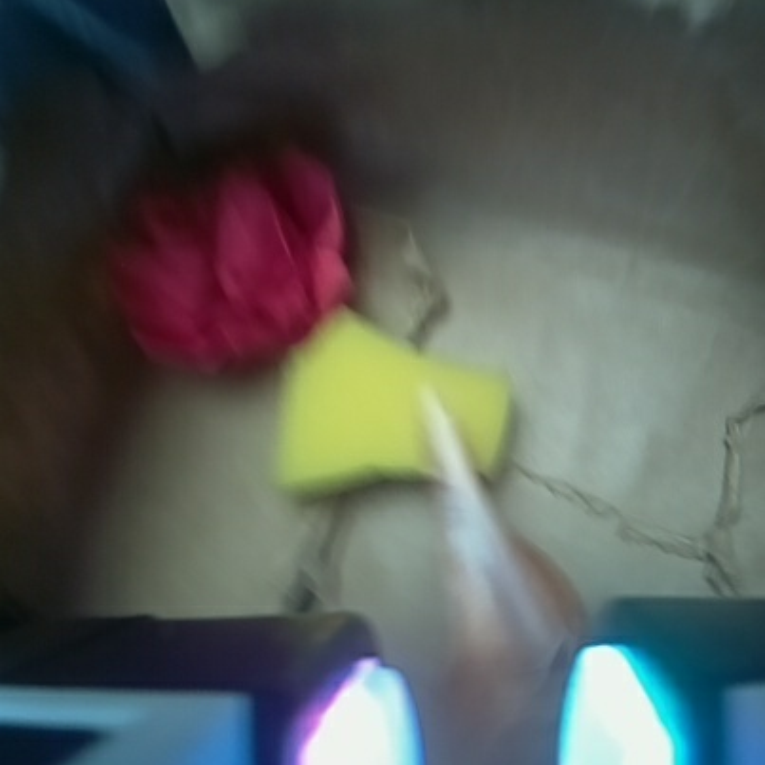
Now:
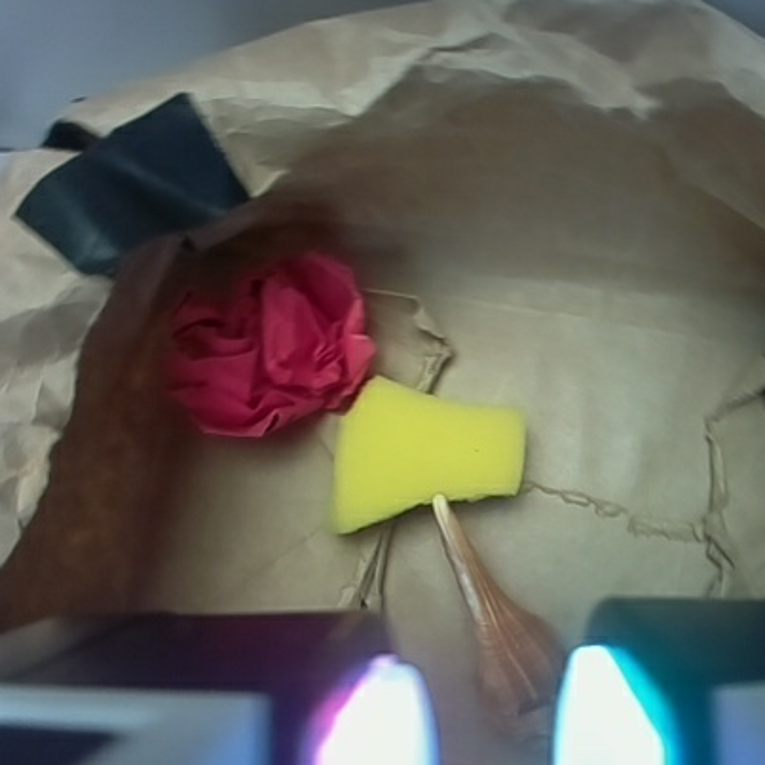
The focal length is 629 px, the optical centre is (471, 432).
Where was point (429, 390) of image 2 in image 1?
[413, 339]
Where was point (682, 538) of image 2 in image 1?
[680, 553]
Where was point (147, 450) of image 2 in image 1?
[93, 365]
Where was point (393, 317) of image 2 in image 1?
[382, 248]
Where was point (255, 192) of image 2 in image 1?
[203, 47]
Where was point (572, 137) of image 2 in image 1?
[616, 56]
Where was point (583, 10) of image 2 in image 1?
out of view
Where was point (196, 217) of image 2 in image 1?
[121, 64]
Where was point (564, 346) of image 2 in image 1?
[576, 312]
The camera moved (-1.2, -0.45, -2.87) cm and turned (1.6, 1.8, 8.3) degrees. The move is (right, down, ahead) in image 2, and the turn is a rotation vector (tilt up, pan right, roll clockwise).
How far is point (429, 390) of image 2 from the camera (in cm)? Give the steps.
Match in image 1: (413, 339)
Lens distortion: small
Without the rotation = (413, 339) rotated by (-1.6, -1.8, -8.3) degrees = (382, 367)
Shift in x = 382 - 429 = -47 px
Pixels from centre = 382 - 471 = -89 px
Depth = (focal length * move right - pixels from centre * move ahead) / shift = (629 * (-1.2) - (-89) * (-2.87)) / (-47) = (-754.8 - 255.43) / (-47) = -1010.23 / (-47) = 21.5 cm
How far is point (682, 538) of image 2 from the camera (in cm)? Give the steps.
Match in image 1: (680, 553)
Lens distortion: small
Without the rotation = (680, 553) rotated by (-1.6, -1.8, -8.3) degrees = (676, 540)
Shift in x = 676 - 682 = -6 px, too small to triangulate
Depth ≈ 20.4 cm
